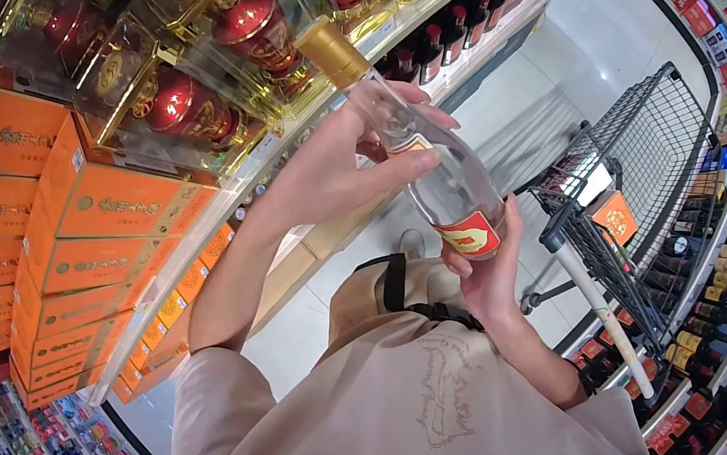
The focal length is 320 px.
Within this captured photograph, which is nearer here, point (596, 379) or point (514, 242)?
point (514, 242)

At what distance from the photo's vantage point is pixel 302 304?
4.832ft

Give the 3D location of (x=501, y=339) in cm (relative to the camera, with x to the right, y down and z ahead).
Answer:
(15.9, 12.7, 32.5)

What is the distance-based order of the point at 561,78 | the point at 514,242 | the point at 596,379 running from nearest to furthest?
the point at 514,242, the point at 596,379, the point at 561,78

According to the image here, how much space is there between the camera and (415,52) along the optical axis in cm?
70.7

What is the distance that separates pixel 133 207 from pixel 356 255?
1.110 m

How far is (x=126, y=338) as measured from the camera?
0.547 metres

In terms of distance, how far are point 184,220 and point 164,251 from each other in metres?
0.079

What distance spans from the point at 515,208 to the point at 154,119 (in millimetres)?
424

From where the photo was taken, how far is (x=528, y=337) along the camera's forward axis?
1.024ft

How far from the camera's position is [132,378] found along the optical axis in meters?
0.749

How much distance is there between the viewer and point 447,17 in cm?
65.1

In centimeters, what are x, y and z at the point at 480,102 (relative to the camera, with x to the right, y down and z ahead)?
(54.8, -57.9, 133.5)

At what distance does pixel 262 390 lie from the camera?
31.9 cm

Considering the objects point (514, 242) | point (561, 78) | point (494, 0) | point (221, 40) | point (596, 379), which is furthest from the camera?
point (561, 78)

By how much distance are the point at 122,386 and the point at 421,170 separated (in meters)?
1.136

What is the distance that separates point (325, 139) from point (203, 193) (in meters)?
0.361

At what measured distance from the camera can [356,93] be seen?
8.56 inches

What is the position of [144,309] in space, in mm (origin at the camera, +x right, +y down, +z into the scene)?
(-437, 163, 512)

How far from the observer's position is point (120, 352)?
1.836 feet

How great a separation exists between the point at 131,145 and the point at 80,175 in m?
0.100

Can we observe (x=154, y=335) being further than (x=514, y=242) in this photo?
Yes
